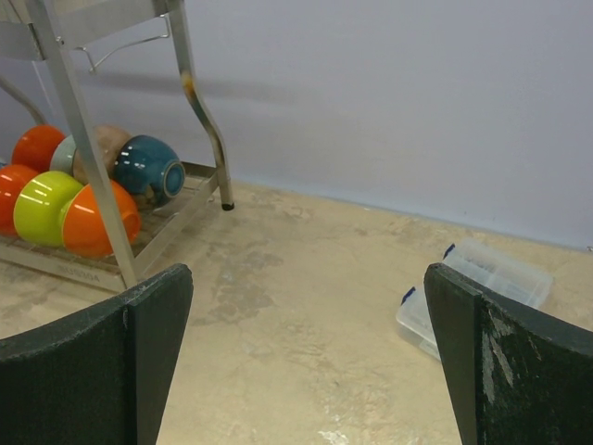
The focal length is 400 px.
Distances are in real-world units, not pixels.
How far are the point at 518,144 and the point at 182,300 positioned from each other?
639mm

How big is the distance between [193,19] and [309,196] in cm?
37.1

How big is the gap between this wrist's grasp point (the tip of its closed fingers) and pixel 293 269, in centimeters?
47.9

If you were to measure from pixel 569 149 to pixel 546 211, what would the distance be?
0.114 meters

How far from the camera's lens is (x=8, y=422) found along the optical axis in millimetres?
62

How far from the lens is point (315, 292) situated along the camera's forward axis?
587 millimetres

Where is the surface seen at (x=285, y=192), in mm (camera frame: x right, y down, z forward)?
(-20, -58, 789)

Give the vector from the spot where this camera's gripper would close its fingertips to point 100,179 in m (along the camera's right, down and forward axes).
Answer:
(-0.208, -0.062, 0.276)

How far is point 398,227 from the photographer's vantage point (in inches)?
27.57

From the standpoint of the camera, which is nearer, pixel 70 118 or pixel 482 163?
pixel 70 118

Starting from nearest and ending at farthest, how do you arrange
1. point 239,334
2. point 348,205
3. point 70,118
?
1. point 70,118
2. point 239,334
3. point 348,205

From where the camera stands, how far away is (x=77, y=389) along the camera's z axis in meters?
0.079

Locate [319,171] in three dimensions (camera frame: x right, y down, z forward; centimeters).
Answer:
(4.5, -9.9, 78.1)

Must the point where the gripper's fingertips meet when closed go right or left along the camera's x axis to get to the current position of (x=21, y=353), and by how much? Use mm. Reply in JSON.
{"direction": "left", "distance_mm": 51}

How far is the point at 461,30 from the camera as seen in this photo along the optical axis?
0.565 meters

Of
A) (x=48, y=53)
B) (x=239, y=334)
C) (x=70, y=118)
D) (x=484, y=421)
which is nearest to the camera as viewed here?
(x=484, y=421)

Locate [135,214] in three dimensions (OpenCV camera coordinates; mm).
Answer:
(-229, -11, 584)

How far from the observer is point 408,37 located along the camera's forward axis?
1.959 feet

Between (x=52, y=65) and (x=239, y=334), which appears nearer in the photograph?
(x=52, y=65)

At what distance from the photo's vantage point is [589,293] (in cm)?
57.4

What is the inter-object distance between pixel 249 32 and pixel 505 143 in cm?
45.7

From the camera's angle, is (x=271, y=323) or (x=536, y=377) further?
(x=271, y=323)

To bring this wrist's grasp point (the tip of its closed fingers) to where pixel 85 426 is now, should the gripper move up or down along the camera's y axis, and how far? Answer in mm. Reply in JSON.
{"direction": "down", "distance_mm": 23}

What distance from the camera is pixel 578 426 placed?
6.3 cm

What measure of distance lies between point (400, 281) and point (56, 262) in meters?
0.500

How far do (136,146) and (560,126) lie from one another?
64.3 centimetres

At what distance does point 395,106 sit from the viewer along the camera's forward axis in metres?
0.660
